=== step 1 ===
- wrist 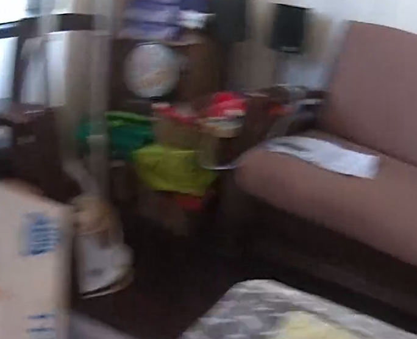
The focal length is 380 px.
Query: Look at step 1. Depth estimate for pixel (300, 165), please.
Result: Around 105.4 centimeters.
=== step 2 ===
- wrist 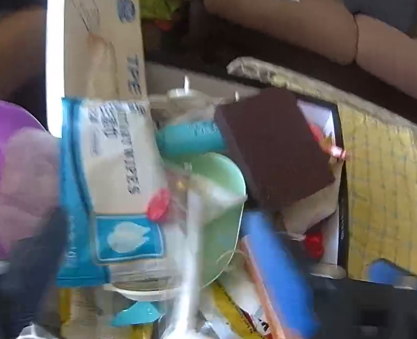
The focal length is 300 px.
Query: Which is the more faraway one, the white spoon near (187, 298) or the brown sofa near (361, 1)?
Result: The brown sofa.
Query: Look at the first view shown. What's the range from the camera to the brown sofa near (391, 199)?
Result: Around 93.4 centimeters.
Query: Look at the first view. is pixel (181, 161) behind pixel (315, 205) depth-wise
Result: Yes.
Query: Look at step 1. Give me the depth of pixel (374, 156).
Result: Around 117.8 centimeters.
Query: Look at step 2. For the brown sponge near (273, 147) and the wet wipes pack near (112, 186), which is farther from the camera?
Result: The brown sponge.
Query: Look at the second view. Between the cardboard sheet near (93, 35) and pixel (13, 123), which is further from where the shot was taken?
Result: The cardboard sheet near (93, 35).
